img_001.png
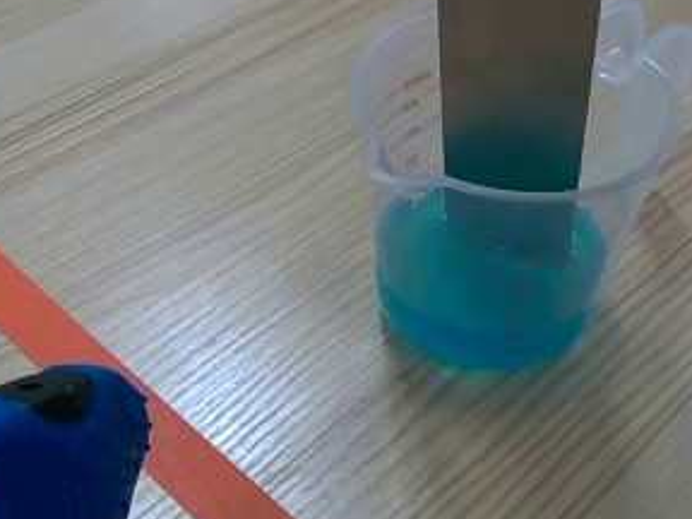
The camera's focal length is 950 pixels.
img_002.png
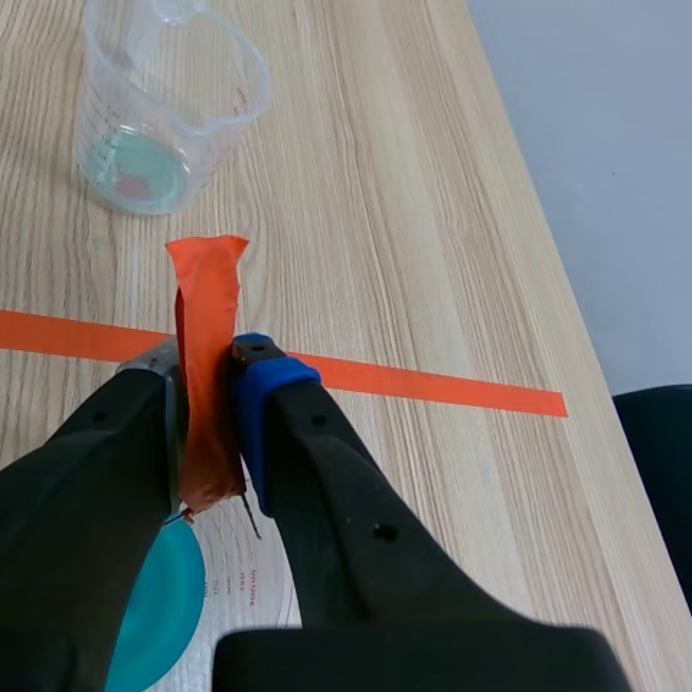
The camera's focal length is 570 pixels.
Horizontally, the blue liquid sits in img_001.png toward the right.
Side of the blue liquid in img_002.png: left.
